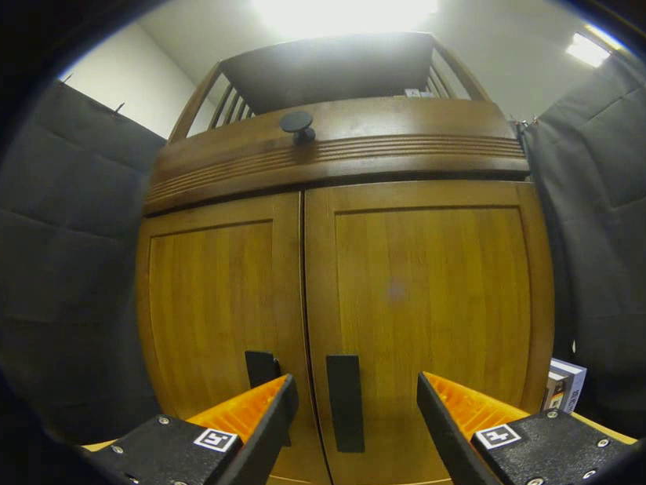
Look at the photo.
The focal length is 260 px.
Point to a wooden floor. no wooden floor in view
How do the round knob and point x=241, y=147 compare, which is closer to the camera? the round knob
